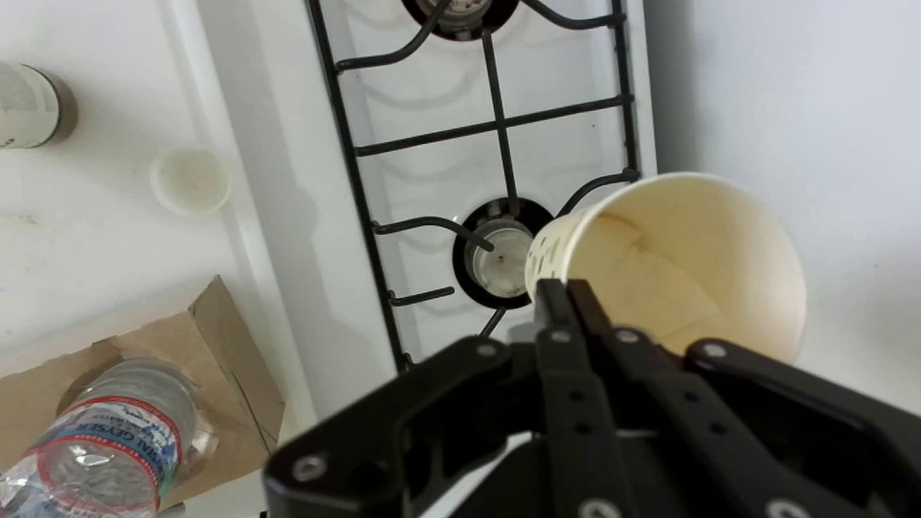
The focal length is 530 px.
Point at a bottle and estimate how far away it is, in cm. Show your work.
Pixel: (37, 96)
Opposite edges: (38, 70), (38, 145)
Size in pixels = 145 − 70 = 75 px
Real size ≈ 4.0 cm
Distance from the camera = focal length × real size ÷ size in pixels = 530 × 4.0 ÷ 75 = 28.3 cm
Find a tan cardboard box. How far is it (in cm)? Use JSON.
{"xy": [196, 337], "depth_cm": 28.9}
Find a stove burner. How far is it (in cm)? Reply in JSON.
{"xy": [487, 270], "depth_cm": 44.8}
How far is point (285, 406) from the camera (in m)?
0.39
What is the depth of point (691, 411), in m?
0.09
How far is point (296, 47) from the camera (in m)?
0.37
